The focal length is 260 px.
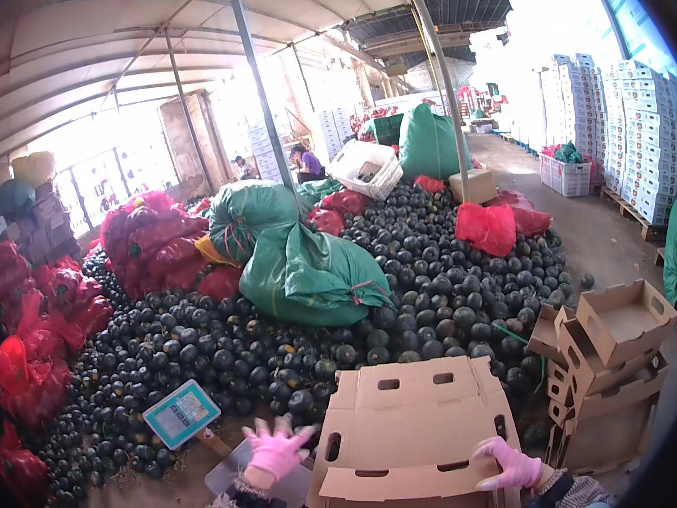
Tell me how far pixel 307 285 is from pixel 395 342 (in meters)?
0.452

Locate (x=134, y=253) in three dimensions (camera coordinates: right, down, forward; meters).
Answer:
(-1.828, 0.023, 1.808)

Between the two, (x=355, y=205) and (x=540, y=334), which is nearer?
(x=540, y=334)

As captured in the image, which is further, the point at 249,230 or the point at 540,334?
the point at 249,230

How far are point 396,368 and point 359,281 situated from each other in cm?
56.6

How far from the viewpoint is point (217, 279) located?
5.680ft

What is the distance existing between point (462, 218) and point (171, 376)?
1914 mm

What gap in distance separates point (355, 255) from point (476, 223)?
86.7cm

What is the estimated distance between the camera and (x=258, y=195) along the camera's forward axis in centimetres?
155.5

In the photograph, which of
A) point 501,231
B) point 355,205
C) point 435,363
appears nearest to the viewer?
point 435,363

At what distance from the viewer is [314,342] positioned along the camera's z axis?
3.902 feet

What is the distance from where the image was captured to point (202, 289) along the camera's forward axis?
1751mm

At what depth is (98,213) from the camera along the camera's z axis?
163.89 inches

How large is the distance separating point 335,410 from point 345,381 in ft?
0.311

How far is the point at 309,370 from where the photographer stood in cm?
104.0

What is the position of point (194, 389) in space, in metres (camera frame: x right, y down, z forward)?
(-0.467, 0.462, 0.684)

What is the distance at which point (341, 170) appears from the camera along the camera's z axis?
2564mm

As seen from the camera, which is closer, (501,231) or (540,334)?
(540,334)

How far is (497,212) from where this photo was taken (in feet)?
4.744

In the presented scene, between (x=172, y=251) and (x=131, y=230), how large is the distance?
0.592m

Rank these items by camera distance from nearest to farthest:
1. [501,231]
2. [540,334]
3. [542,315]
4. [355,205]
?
[540,334] → [542,315] → [501,231] → [355,205]

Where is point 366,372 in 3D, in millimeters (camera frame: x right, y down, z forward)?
(78, 318, 647)

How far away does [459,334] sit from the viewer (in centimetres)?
98.4
